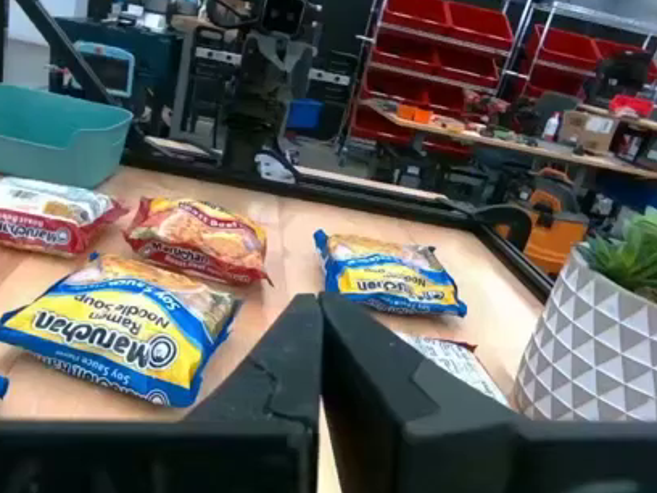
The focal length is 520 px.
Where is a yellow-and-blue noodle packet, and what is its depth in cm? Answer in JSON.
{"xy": [126, 324], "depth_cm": 33.4}
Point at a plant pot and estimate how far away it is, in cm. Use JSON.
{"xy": [623, 363], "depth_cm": 31.9}
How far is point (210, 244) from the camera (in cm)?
46.7
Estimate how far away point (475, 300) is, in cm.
56.3
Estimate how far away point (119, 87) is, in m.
2.596
